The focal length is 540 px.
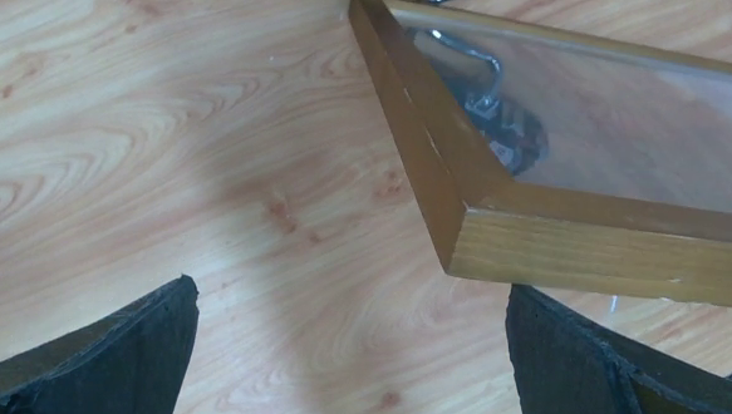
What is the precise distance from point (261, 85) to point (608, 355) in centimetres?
36.0

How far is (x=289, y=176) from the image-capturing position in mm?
414

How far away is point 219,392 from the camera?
401mm

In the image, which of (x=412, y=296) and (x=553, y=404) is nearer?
(x=553, y=404)

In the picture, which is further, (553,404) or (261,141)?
(261,141)

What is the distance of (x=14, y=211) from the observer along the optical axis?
376mm

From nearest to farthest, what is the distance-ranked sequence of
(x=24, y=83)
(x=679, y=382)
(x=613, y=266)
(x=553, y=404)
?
(x=679, y=382), (x=553, y=404), (x=613, y=266), (x=24, y=83)

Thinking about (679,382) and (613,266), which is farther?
(613,266)

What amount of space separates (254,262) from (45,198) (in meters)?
0.154

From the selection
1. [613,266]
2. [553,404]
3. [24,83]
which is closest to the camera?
[553,404]

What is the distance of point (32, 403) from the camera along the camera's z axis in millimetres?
70

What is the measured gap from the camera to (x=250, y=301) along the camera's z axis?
0.407m

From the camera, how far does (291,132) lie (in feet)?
1.360

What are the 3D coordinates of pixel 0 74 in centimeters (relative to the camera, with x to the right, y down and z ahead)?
(-25.7, -9.3, 37.5)

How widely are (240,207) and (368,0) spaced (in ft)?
0.568

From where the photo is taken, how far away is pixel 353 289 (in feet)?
1.385

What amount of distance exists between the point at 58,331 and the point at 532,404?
36.7 centimetres

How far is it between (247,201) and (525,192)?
0.284 meters

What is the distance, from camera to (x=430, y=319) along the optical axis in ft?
1.423

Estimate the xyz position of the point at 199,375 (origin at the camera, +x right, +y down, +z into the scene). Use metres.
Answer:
(-0.125, 0.127, 0.399)

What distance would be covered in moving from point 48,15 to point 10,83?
0.055m

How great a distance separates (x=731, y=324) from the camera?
0.486m

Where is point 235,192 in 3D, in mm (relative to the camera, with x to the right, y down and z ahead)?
(-98, -11, 406)
